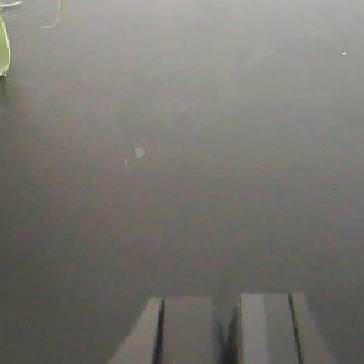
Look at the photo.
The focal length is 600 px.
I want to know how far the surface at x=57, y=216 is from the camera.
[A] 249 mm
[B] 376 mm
[B]

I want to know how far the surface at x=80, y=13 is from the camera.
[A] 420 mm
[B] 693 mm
[B]

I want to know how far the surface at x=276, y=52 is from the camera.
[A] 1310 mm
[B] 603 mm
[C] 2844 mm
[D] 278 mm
[B]

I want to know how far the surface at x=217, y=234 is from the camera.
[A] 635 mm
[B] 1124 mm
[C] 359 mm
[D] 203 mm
[C]

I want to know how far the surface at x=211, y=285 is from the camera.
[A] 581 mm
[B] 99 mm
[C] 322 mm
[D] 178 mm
[C]

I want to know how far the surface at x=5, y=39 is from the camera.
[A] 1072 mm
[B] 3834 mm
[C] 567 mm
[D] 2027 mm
[C]

